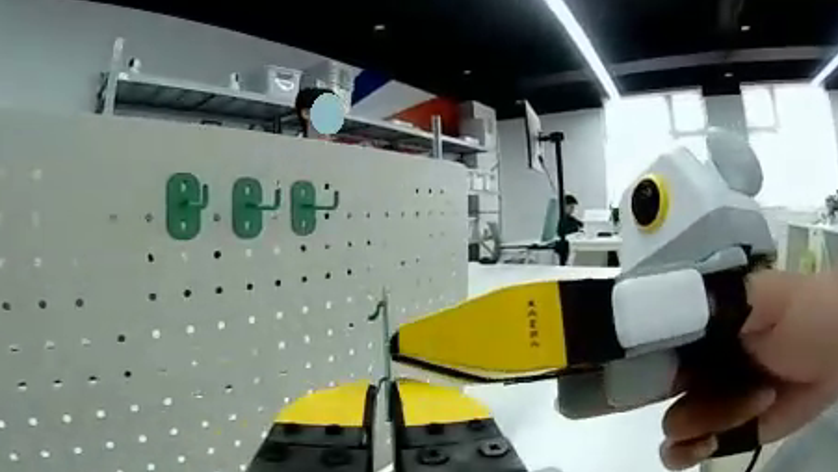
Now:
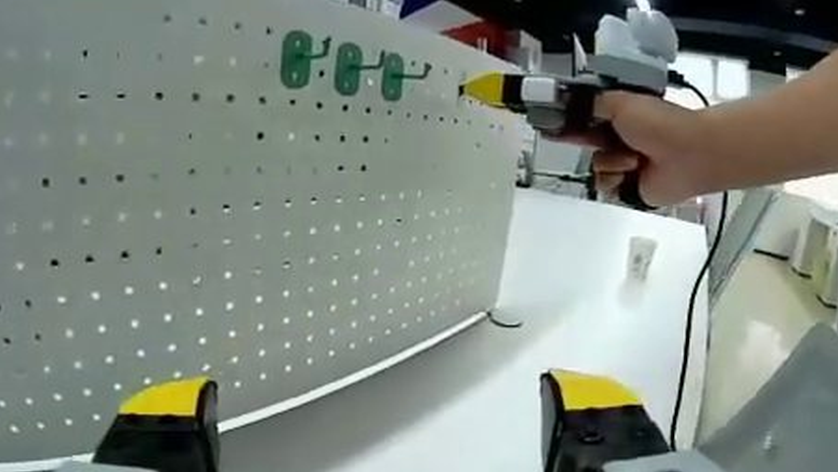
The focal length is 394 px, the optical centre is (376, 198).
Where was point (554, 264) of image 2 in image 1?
hidden
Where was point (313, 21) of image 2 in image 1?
[204, 159]
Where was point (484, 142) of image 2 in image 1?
[422, 255]
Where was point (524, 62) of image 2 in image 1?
[481, 134]
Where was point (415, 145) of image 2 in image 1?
[338, 279]
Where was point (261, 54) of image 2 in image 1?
[143, 207]
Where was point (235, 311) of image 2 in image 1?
[158, 471]
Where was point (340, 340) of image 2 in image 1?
out of view
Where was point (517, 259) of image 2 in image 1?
hidden
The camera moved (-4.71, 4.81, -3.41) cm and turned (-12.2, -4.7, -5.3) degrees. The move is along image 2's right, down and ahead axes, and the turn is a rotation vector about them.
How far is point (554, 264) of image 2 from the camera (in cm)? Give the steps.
In image 1: hidden, so can't triangulate
Depth ≈ 82.3 cm
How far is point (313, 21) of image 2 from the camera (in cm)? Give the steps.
In image 1: (204, 159)
Lens distortion: too large to triangulate
Depth ≈ 28.4 cm
